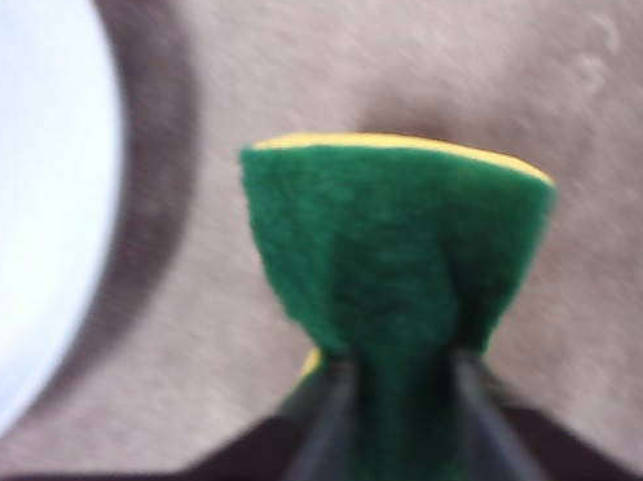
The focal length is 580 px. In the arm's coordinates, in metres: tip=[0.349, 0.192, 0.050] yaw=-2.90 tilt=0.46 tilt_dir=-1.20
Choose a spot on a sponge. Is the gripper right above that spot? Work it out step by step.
Sponge: pixel (397, 242)
Where the gripper would land: (405, 362)
Gap right in the picture ≈ -0.002 m
Gap up in the picture ≈ 0.027 m
Picture right, in the arm's axes = (cos(yaw), sin(yaw)) = (cos(-2.90), sin(-2.90)) = (-0.971, -0.239)
Picture up, in the arm's axes = (-sin(yaw), cos(yaw)) = (0.239, -0.971)
Move = gap right × picture right + gap up × picture up = -0.002 × (-0.971, -0.239) + 0.027 × (0.239, -0.971) = (0.008, -0.026) m
Target = tip + move = (0.349, 0.192) + (0.008, -0.026) = (0.357, 0.166) m
Length of the move = √(0.008² + (-0.026)²) = 0.027 m
Lined up (within 0.02 m)? 0.027 ≥ 0.02, so no
